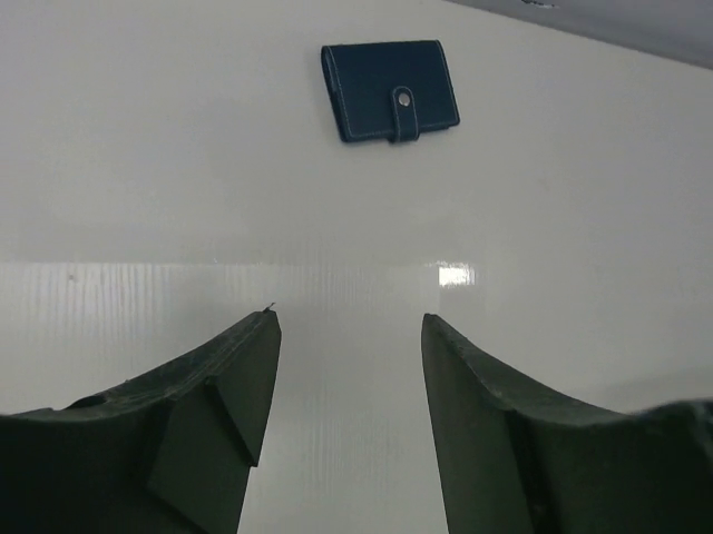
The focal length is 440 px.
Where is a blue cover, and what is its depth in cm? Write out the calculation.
Position in the image: (390, 89)
Endpoints: (386, 42), (395, 142)
Apparent size = sqrt((395 - 386)^2 + (142 - 42)^2) = 100 px
Real size: about 8.0 cm
Depth = focal length * real size / apparent size = 440 * 8.0 / 100 = 35.2 cm
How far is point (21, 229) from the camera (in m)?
0.282
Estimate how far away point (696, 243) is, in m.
0.490
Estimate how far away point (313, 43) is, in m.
0.350
